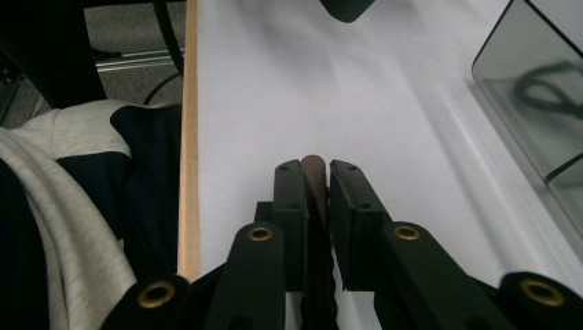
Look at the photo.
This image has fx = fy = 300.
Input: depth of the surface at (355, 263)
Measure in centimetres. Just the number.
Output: 7.4
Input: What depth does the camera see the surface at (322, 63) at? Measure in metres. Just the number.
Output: 0.156
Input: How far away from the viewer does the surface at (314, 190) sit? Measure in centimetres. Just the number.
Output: 9.5
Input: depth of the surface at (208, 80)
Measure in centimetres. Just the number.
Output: 14.9
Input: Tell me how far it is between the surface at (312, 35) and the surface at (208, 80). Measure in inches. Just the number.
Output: 2.6
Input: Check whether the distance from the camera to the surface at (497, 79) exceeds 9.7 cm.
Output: yes
